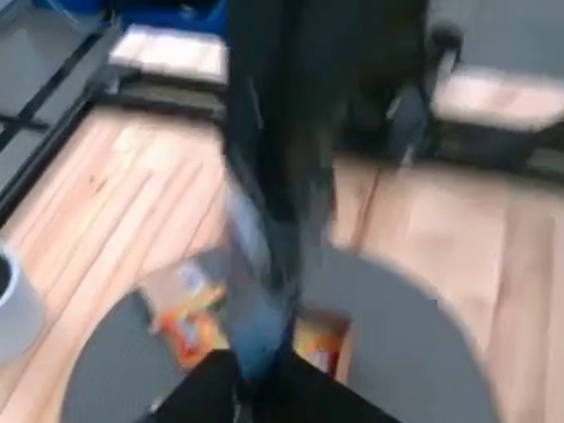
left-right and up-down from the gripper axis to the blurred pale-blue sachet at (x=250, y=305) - Left by 2mm, up by 22mm.
